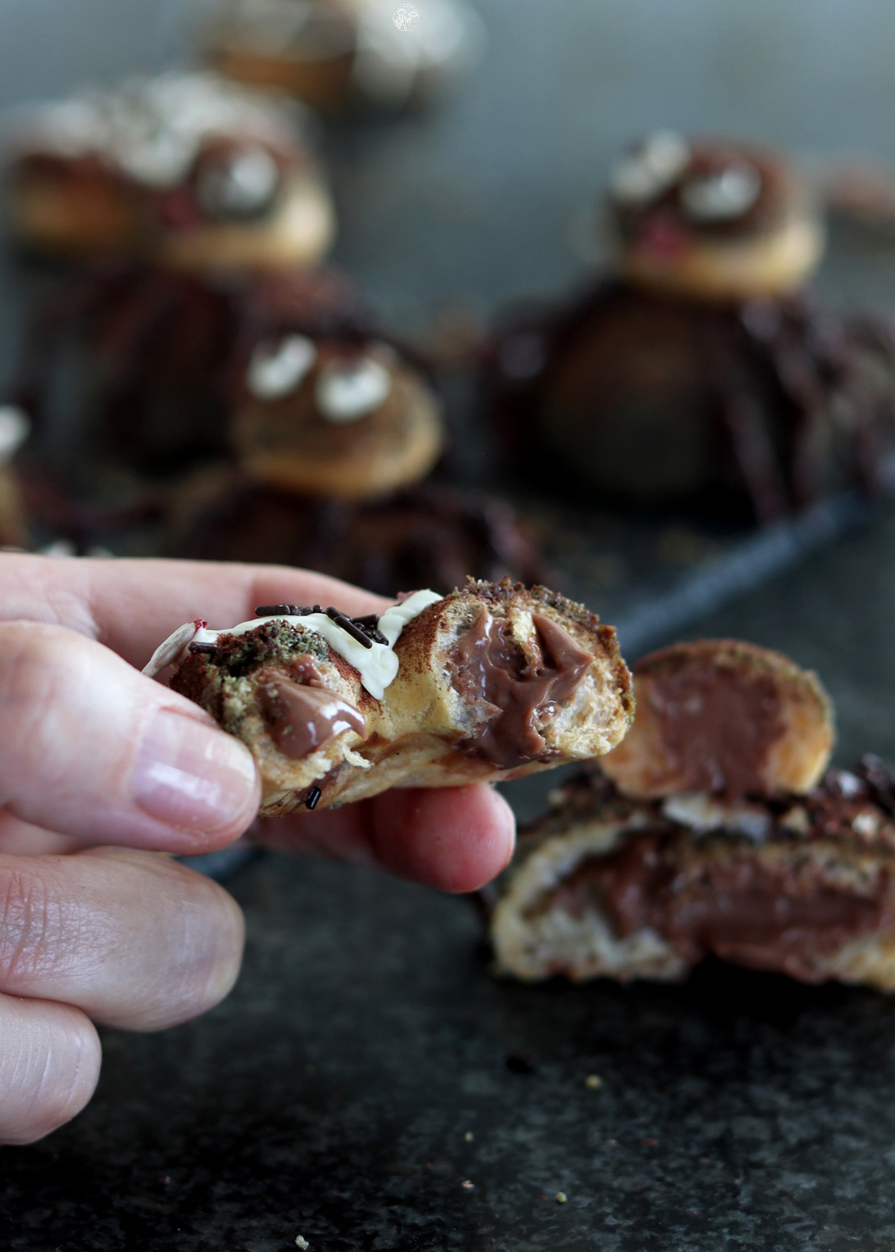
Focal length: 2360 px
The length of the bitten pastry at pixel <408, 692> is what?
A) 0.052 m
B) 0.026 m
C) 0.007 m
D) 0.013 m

A

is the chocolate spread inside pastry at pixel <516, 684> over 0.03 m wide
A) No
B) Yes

A

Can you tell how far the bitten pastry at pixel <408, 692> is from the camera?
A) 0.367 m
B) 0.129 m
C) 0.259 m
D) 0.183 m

C

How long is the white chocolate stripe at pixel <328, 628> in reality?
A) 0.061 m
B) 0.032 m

B

